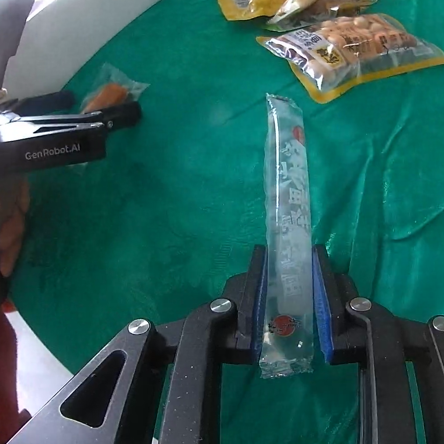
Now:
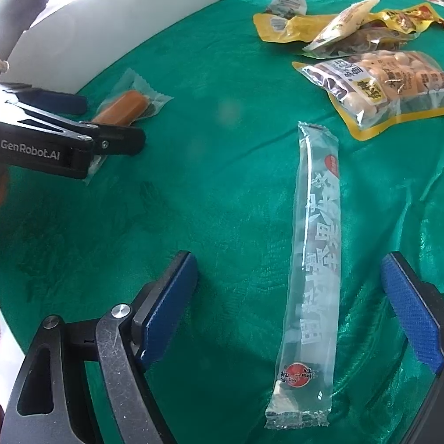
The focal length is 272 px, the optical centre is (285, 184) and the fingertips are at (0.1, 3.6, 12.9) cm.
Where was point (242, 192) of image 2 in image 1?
[219, 159]
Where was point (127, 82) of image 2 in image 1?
[105, 76]
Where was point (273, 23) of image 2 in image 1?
[236, 1]
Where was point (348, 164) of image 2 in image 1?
[312, 125]
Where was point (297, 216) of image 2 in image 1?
[269, 182]
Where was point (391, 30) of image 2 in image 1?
out of view
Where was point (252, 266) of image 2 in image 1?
[232, 224]
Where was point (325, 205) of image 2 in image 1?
[295, 171]
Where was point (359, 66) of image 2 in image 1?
[318, 34]
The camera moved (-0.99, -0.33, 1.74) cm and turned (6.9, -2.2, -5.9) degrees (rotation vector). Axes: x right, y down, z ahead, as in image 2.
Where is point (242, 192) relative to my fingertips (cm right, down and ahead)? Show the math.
In image 1: (219, 159)
Lens distortion: too large to triangulate
Depth by eye: about 14.4 cm
Right of the camera = (x - centre x) * depth / focal length = (242 - 285) * 14.4 / 272 = -2.3 cm
Down from the camera = (y - centre y) * depth / focal length = (192 - 184) * 14.4 / 272 = 0.4 cm
Offset = (right, down, depth) - fingertips = (-2.3, 0.4, 14.4) - (0.1, 3.6, 12.9) = (-2.4, -3.2, 1.5) cm
Between the fingers? no
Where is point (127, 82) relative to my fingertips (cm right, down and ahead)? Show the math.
In image 1: (105, 76)
Lens distortion: too large to triangulate
Depth by eye: about 18.8 cm
Right of the camera: about -13.2 cm
Down from the camera: about -8.5 cm
Offset = (right, down, depth) - fingertips = (-13.2, -8.5, 18.8) - (0.1, 3.6, 12.9) = (-13.3, -12.1, 5.9) cm
Between the fingers? no
